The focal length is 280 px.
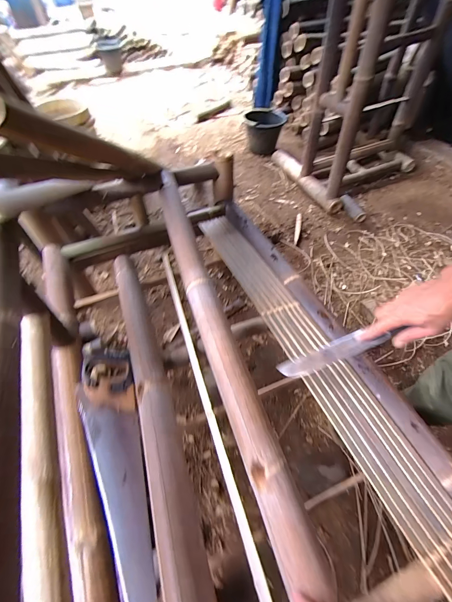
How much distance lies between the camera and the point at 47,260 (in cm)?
82.5

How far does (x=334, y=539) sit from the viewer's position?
0.702 m

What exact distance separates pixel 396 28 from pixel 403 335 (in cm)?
221.0

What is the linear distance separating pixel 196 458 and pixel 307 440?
1.095 feet

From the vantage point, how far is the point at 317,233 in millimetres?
1429

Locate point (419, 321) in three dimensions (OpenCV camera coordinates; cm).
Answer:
(29.1, 3.1, 42.4)

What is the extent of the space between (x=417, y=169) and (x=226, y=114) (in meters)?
1.485

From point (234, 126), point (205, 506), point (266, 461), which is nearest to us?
point (266, 461)

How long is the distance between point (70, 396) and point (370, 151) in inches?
77.60

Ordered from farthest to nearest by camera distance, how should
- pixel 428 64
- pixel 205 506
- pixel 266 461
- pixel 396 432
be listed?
pixel 428 64
pixel 205 506
pixel 396 432
pixel 266 461

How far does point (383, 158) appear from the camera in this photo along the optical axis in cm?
175.1

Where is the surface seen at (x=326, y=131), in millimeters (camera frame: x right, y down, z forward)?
(630, -1062, 1761)

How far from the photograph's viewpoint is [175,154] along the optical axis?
6.117 feet

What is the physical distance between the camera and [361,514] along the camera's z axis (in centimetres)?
74.4

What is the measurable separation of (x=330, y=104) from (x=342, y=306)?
94.0 centimetres

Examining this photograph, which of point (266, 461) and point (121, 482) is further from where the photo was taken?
point (121, 482)

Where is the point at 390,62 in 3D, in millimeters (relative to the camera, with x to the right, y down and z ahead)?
(932, -1356, 1598)

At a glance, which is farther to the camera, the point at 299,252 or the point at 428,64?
the point at 428,64

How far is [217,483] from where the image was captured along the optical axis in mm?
775

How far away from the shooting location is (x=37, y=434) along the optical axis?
1.462 feet

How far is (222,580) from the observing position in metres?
0.654

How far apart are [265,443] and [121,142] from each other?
2.240m

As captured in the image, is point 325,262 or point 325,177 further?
point 325,177
